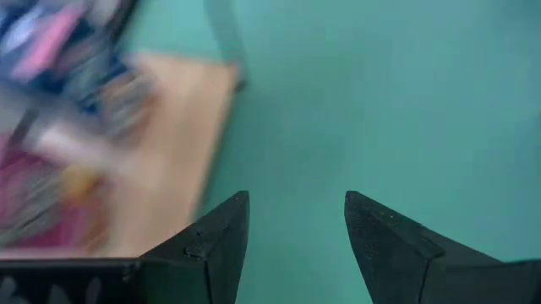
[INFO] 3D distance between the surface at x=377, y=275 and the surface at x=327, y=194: 22.0cm
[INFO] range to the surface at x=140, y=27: 39.1cm
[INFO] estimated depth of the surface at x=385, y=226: 7.4cm
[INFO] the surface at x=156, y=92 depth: 29.8cm
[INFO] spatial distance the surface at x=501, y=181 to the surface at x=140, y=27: 49.1cm
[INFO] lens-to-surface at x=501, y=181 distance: 28.3cm
